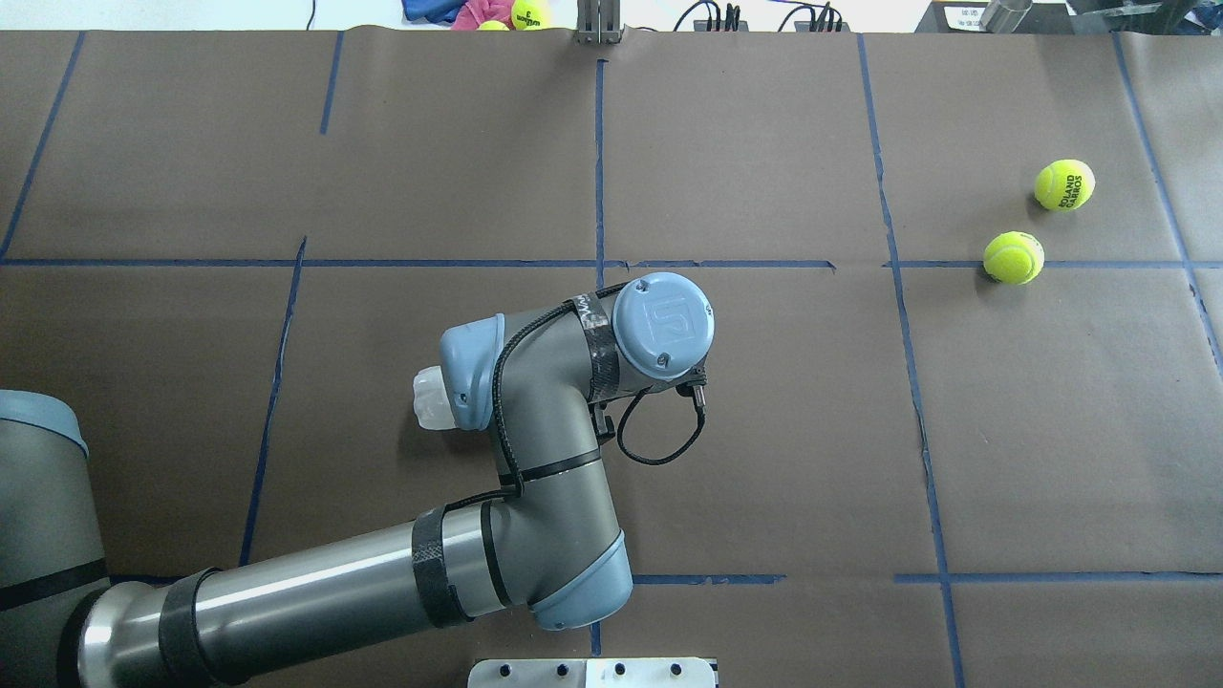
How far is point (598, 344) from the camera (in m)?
0.474
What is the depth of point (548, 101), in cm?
99.1
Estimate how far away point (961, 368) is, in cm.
85.0
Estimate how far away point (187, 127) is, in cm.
97.3
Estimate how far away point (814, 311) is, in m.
0.874
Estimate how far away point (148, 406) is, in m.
0.821
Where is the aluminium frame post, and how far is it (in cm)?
(597, 21), 99.0 cm
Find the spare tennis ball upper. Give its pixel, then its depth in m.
(525, 14), 1.124 m
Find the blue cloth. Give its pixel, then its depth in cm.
(442, 11), 117.1 cm
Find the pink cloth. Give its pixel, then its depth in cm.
(474, 12), 115.9 cm
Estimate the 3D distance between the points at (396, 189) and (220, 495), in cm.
45.1
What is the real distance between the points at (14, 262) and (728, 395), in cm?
95.6
